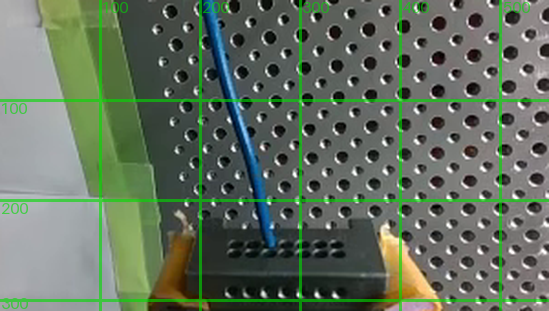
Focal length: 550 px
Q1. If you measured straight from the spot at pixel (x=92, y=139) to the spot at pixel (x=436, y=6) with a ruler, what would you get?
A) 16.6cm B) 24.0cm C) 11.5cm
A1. B) 24.0cm

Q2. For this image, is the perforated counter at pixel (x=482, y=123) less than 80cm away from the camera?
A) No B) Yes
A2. B) Yes

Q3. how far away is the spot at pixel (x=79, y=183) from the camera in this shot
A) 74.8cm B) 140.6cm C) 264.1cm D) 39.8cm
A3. D) 39.8cm

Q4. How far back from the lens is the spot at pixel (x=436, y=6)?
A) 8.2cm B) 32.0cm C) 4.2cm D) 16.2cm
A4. B) 32.0cm

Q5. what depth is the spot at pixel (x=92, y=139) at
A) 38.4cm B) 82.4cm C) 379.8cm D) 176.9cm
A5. A) 38.4cm

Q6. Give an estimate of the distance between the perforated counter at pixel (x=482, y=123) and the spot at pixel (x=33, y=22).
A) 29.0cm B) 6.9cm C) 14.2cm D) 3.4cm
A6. A) 29.0cm

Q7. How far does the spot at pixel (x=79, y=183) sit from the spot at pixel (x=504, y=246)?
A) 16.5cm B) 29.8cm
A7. B) 29.8cm

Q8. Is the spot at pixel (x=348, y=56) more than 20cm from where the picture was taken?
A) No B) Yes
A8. B) Yes

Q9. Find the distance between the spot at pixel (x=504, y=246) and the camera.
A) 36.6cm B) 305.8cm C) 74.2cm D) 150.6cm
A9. A) 36.6cm

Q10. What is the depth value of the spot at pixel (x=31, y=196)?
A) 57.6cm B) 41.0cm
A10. B) 41.0cm

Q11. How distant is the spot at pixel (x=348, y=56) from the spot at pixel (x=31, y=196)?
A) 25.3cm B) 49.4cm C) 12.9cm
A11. A) 25.3cm

